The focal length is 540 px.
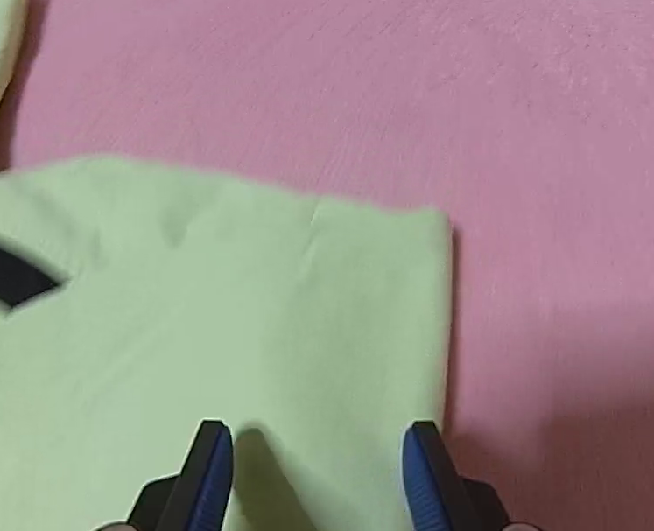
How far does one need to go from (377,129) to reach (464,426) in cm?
10.9

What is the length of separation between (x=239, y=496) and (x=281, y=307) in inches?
2.32

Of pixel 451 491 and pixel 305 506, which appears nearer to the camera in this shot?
pixel 451 491

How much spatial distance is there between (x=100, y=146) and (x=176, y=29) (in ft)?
0.242

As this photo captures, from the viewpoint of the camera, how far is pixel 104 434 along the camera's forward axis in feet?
0.541

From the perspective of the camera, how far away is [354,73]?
0.676 ft

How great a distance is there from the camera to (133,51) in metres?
0.251

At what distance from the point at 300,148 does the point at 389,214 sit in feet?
0.152

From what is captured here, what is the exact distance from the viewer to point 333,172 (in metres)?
0.190

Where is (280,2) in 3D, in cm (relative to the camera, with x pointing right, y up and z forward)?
(-2.2, 12.7, 23.6)

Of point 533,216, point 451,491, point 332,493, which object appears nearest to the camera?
point 451,491

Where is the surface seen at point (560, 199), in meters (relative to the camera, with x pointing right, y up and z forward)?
(0.076, 0.022, 0.164)

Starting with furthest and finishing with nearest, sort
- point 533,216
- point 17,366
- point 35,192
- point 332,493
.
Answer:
point 35,192, point 17,366, point 533,216, point 332,493

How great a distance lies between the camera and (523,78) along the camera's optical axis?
186 millimetres

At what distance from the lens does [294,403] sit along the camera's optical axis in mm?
149

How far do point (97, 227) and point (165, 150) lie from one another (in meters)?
0.044

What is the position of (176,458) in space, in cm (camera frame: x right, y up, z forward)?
(-4.6, -5.9, 15.2)

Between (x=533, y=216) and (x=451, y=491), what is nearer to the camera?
(x=451, y=491)

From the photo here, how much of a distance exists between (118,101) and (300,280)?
5.61 inches

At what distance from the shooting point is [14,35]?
0.267 m

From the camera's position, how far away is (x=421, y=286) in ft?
0.512

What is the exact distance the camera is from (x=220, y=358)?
0.535 feet

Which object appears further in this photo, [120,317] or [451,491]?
[120,317]
